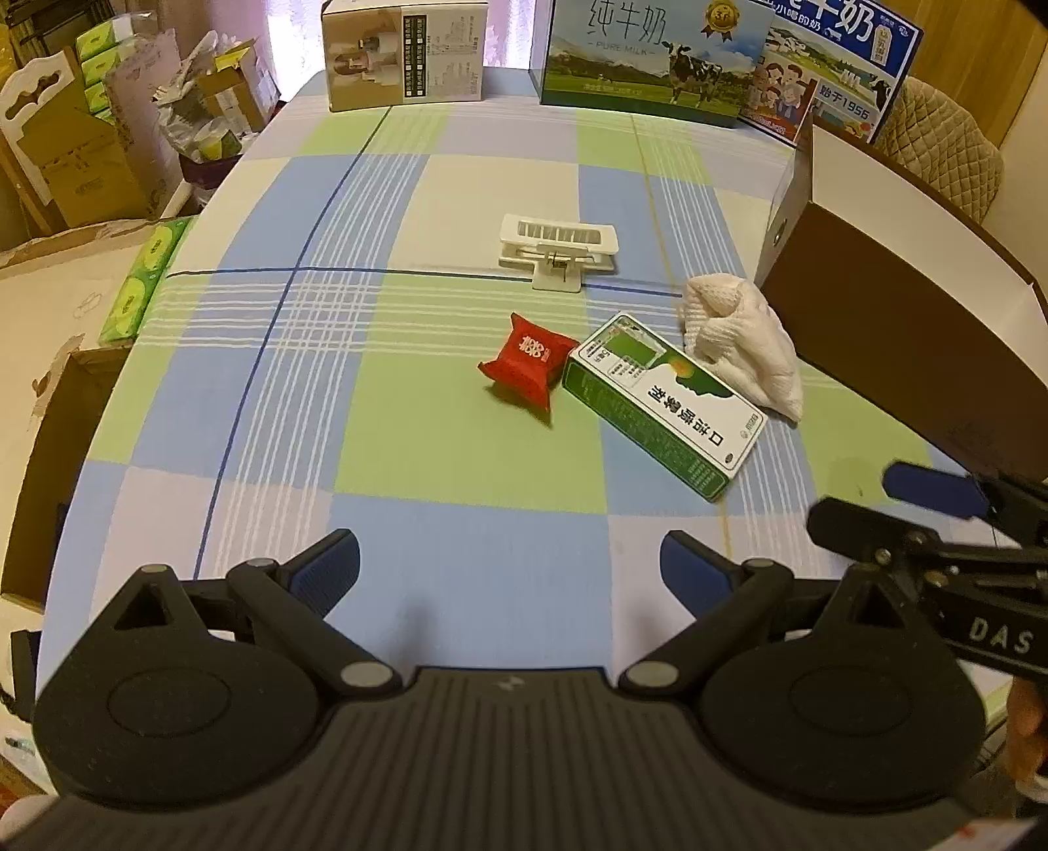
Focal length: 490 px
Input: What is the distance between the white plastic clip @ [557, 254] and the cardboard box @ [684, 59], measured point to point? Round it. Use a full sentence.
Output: Taking depth into account, the white plastic clip @ [557, 254] and the cardboard box @ [684, 59] are 38 centimeters apart.
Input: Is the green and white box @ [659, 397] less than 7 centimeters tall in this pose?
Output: yes
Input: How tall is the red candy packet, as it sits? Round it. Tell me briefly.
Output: The red candy packet stands 2 centimeters high.
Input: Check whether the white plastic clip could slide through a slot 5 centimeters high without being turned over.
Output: yes
